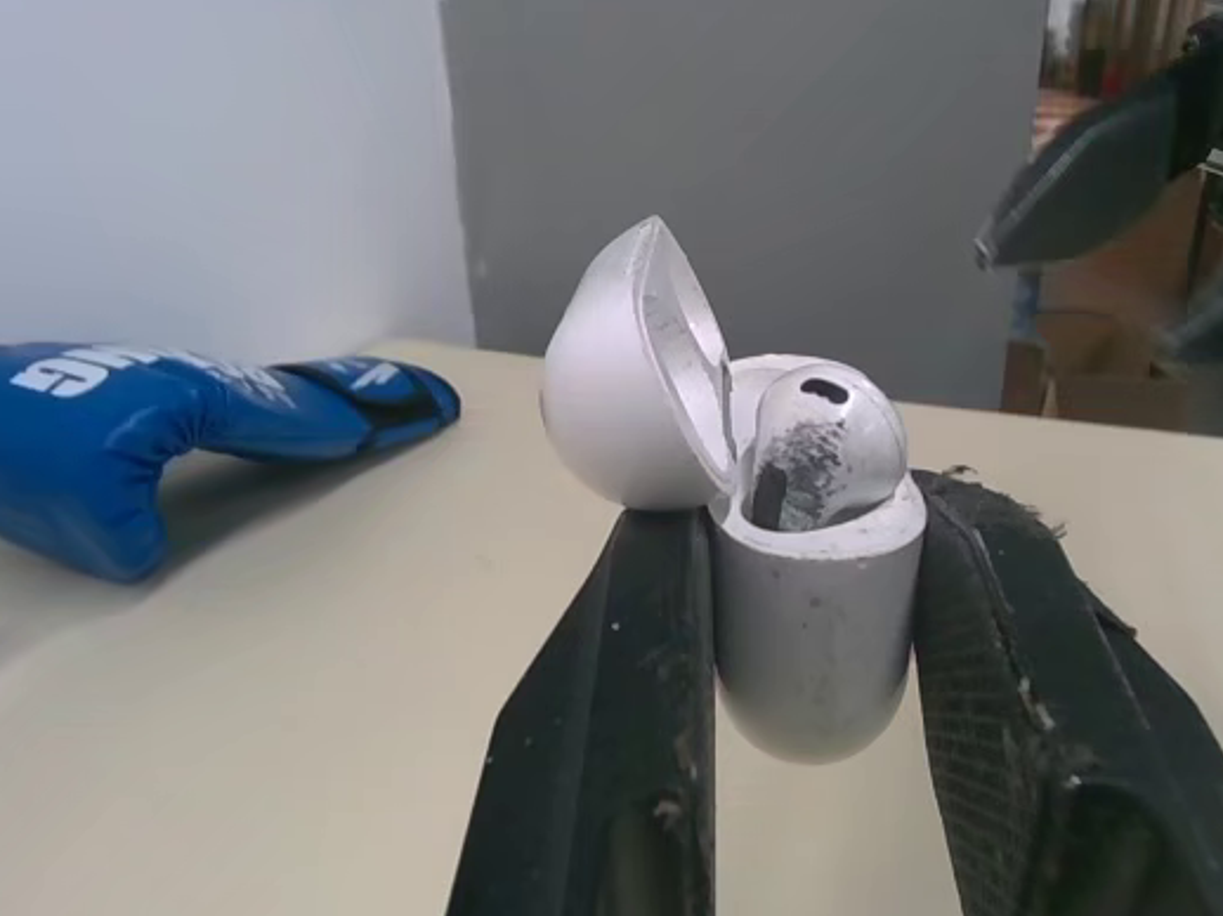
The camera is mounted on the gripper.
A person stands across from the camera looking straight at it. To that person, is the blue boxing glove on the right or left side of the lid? right
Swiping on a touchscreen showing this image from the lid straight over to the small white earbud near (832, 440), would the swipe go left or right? right
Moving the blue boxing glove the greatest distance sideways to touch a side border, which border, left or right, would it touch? right
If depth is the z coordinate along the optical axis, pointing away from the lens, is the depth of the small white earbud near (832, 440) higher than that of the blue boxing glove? no
